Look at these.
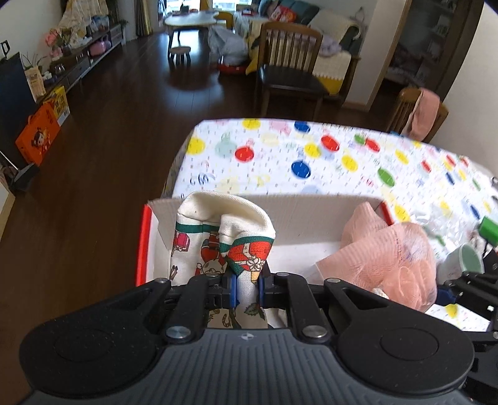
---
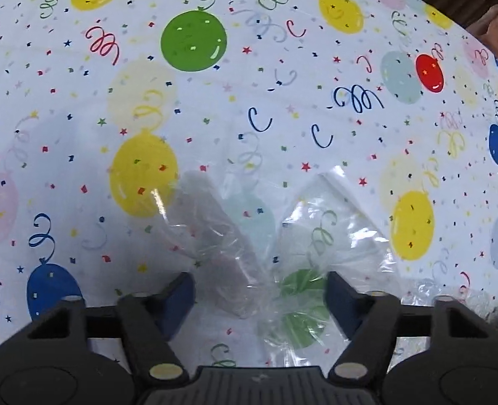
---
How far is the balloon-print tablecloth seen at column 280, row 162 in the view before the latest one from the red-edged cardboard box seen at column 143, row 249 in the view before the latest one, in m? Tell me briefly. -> About 0.30 m, straight-line.
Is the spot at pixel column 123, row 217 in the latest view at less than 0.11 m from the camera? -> No
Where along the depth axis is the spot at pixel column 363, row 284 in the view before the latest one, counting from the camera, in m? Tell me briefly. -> 0.16 m, roughly.
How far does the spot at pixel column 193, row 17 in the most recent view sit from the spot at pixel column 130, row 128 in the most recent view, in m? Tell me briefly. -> 0.09 m
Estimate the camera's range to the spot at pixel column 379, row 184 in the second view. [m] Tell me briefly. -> It's 0.20 m away.
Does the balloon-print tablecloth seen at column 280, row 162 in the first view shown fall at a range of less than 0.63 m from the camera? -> Yes
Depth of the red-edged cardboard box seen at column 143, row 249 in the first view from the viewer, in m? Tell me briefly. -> It's roughly 0.19 m from the lens.
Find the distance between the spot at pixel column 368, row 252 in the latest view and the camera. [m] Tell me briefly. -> Its depth is about 0.19 m.
